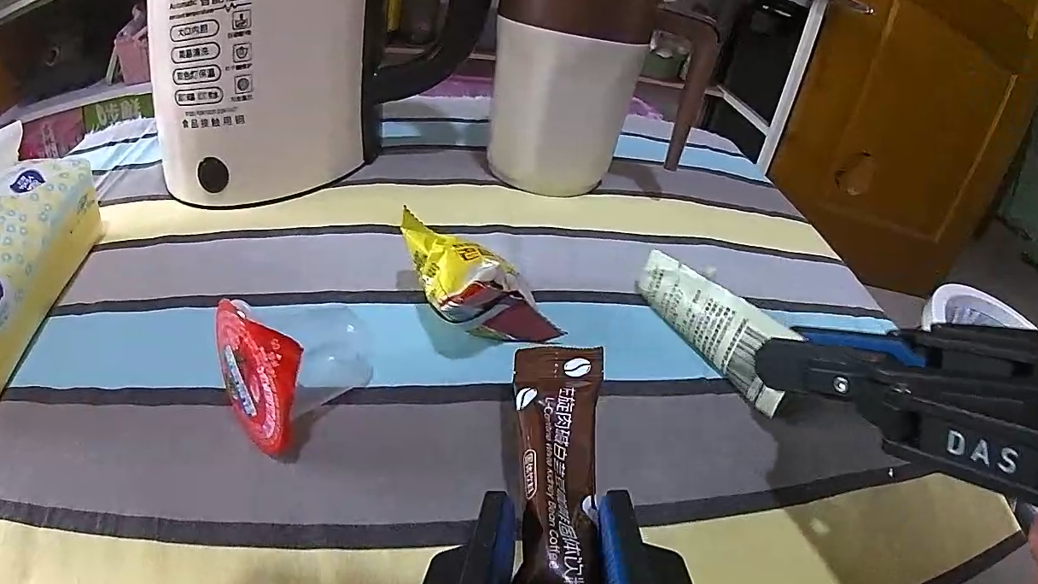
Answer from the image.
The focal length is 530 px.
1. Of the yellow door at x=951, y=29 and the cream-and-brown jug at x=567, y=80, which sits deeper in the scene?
The yellow door
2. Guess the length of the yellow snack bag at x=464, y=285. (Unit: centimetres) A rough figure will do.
6 cm
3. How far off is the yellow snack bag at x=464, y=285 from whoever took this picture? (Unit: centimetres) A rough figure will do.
17 cm
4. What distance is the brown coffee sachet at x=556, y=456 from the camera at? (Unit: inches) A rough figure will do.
5 in
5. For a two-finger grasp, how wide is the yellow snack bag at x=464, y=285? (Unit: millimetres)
28 mm
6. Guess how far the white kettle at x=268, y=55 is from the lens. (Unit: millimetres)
188 mm
